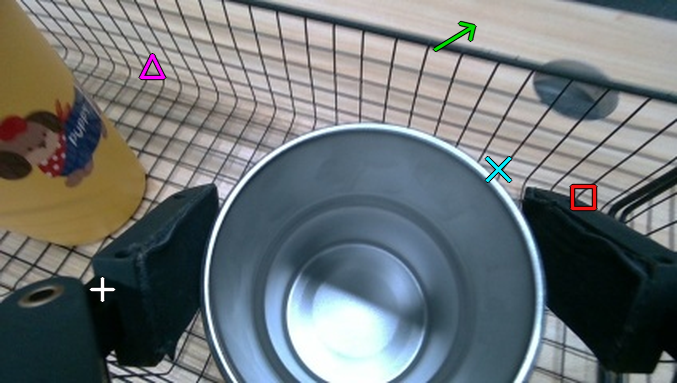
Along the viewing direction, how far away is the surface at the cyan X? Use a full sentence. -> In this image, the depth of the surface at the cyan X is roughly 0.189 m.
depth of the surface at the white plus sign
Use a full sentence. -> Seen from the camera, the surface at the white plus sign lies at a depth of 0.061 m.
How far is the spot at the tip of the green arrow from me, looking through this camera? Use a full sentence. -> Seen from the camera, the spot at the tip of the green arrow lies at a depth of 0.240 m.
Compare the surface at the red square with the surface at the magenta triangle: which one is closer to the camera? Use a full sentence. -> In the comparison between the surface at the red square and the surface at the magenta triangle, the closer to the camera is the surface at the red square.
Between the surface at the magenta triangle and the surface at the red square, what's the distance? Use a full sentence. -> The distance of the surface at the magenta triangle from the surface at the red square is about 0.271 m.
